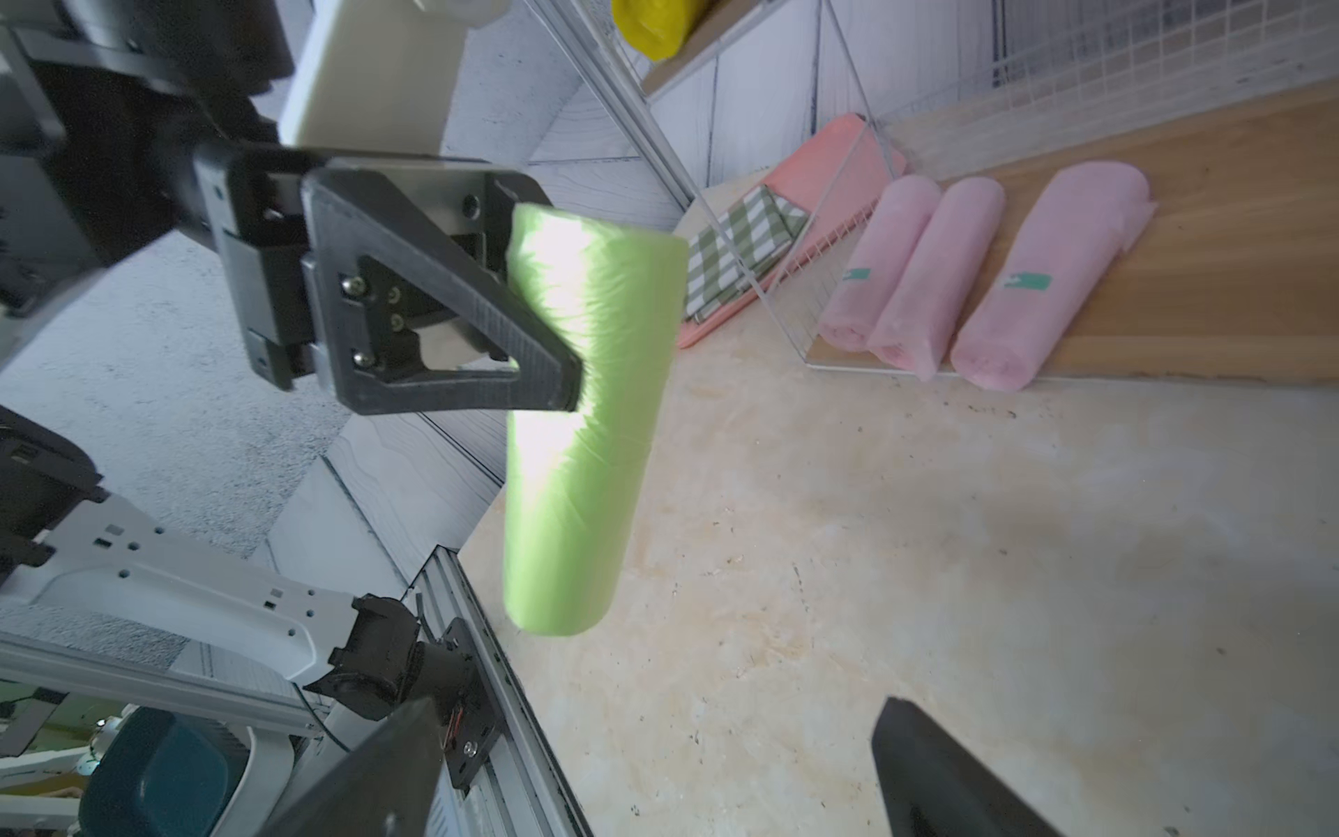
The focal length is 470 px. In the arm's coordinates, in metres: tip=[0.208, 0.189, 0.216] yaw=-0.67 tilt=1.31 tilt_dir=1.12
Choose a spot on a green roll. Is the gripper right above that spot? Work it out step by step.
Green roll: at (597, 274)
Going straight down, the gripper lands at: (953, 833)
Error right in the image ≈ 0.018 m (measured parallel to the ground, though from here the point appears left of the landing spot)
Error up in the image ≈ 0.078 m
Image right, in the arm's axes = (cos(yaw), sin(yaw)) = (cos(-0.67), sin(-0.67)) = (0.784, -0.621)
Image up, in the arm's axes = (-sin(yaw), cos(yaw)) = (0.621, 0.784)
Move = error right × image right + error up × image up = 0.018 × (0.784, -0.621) + 0.078 × (0.621, 0.784) = (0.063, 0.050) m
New position = tip + move = (0.208, 0.189) + (0.063, 0.050) = (0.271, 0.239) m
Length of the move = √(0.063² + 0.050²) = 0.080 m
Lined up (within 0.02 m)? 0.080 ≥ 0.02, so no
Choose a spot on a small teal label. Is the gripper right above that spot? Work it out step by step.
Small teal label: at (1025, 280)
Going straight down, the gripper lands at: (953, 833)
Error right in the image ≈ 0.138 m
Error up in the image ≈ 0.212 m
Image right, in the arm's axes = (cos(yaw), sin(yaw)) = (cos(-0.67), sin(-0.67)) = (0.784, -0.621)
Image up, in the arm's axes = (-sin(yaw), cos(yaw)) = (0.621, 0.784)
Move = error right × image right + error up × image up = 0.138 × (0.784, -0.621) + 0.212 × (0.621, 0.784) = (0.240, 0.081) m
New position = tip + move = (0.208, 0.189) + (0.240, 0.081) = (0.448, 0.270) m
Length of the move = √(0.240² + 0.081²) = 0.253 m
Lined up (within 0.02 m)? 0.253 ≥ 0.02, so no
